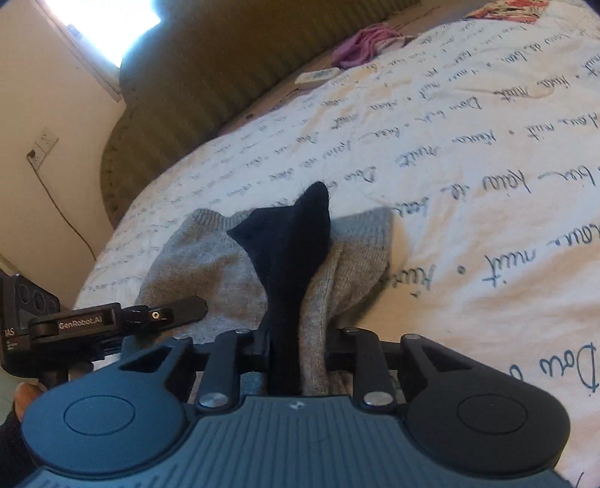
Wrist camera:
3D dist the spot at pixel 159,430 to the script-printed bedspread seen at 469,169 ... 23.2 cm
closest to lens, the spot at pixel 57,281 or the script-printed bedspread seen at 469,169 ... The script-printed bedspread seen at 469,169
dist the spot at pixel 366,316 to the spot at pixel 57,281 ... 120.6 cm
the spot at pixel 369,434 depth value ... 4.5 cm
which farther the spot at pixel 159,430 or the spot at pixel 453,101 ... The spot at pixel 453,101
